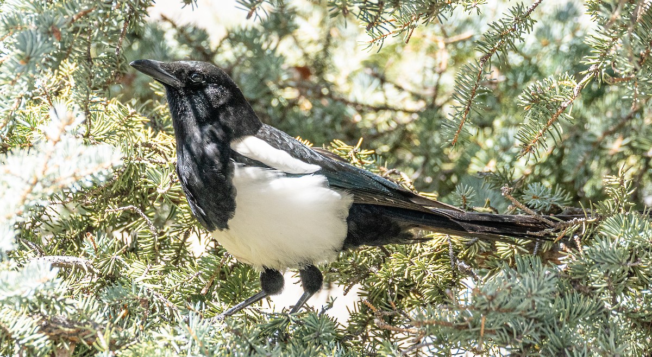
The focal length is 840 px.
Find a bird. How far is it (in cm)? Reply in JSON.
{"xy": [290, 190], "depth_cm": 72.4}
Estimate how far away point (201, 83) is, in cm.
78.1
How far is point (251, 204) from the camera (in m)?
0.711
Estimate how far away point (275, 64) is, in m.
0.916
